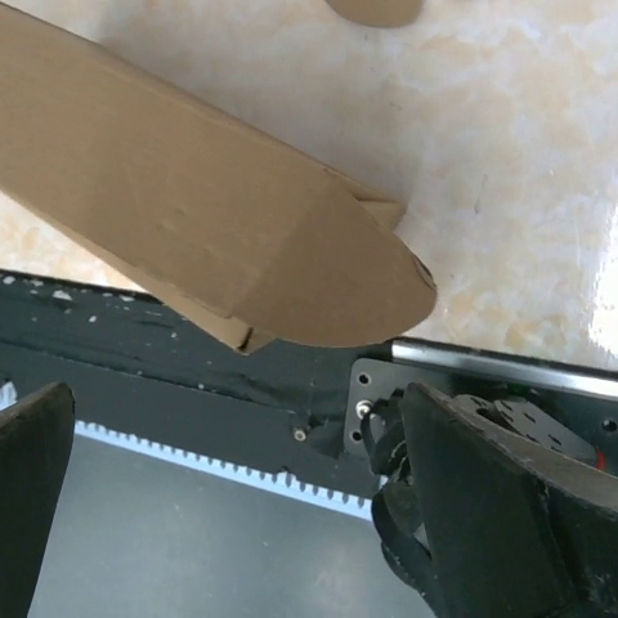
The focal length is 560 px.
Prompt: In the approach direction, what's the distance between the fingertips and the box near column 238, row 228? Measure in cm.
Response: Something like 5.5 centimeters.

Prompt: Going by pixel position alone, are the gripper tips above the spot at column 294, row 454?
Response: Yes.

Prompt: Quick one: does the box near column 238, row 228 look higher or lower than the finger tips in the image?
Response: The box near column 238, row 228 is higher in the image.

